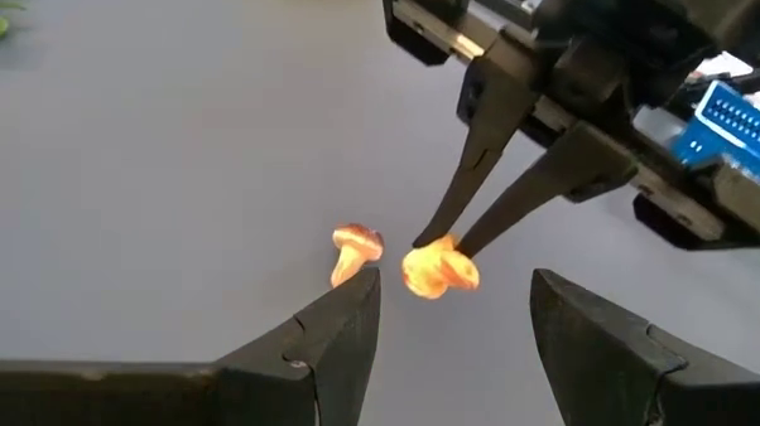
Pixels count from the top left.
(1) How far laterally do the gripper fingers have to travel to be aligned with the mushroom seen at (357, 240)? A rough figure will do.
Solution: 4 cm to the left
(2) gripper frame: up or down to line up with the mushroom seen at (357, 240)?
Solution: Down
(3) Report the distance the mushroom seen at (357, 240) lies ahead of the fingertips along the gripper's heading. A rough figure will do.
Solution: Approximately 10 cm
